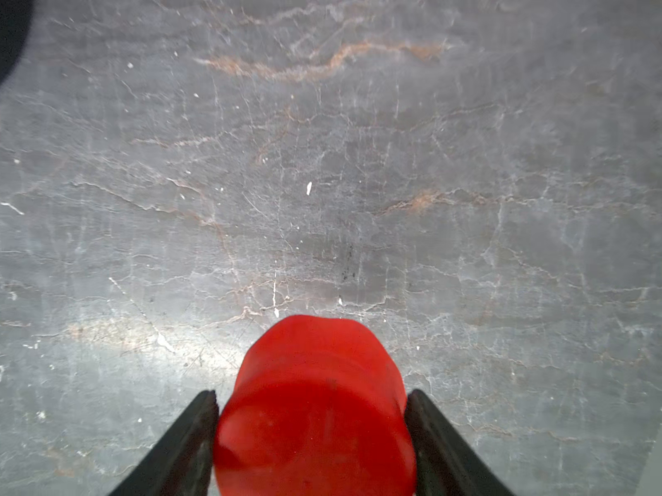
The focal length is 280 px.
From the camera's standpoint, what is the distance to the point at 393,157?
207 millimetres

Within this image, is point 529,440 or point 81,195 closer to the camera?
point 81,195

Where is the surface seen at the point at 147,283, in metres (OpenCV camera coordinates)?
(-0.133, 0.024, 0.192)

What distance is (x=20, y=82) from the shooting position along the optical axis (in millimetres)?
170

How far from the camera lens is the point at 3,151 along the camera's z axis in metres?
0.17

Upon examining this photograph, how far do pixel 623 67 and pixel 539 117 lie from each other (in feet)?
0.24

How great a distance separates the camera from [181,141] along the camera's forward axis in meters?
0.19

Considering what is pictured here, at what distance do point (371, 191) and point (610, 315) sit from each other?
8.56 inches

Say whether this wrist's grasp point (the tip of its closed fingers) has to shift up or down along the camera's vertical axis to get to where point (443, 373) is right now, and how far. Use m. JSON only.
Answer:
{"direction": "down", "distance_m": 0.042}

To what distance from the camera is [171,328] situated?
0.644 feet

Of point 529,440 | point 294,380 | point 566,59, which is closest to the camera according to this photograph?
point 294,380

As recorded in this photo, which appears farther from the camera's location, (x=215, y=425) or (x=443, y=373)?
(x=443, y=373)

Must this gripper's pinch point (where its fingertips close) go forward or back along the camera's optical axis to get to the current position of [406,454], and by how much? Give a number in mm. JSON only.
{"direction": "back", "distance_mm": 20}

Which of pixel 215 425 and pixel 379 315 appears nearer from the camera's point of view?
pixel 215 425

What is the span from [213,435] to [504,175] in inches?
9.42

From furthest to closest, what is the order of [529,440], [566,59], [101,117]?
[529,440]
[566,59]
[101,117]

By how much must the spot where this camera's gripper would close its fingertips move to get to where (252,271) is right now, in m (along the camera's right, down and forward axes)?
(-0.052, -0.034, 0.105)

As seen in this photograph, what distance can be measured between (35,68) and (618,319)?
465 millimetres

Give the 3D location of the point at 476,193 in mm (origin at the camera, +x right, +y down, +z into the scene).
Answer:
(108, -39, 218)

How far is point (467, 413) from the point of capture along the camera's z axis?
232 millimetres

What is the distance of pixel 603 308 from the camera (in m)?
0.24

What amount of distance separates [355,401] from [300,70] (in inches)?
7.76

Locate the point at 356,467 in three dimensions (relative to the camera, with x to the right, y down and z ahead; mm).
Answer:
(6, 53, 73)

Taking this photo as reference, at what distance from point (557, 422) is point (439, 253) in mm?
168

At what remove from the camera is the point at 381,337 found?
0.715ft

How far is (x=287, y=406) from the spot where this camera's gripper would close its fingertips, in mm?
25

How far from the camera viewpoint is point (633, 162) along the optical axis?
23.2cm
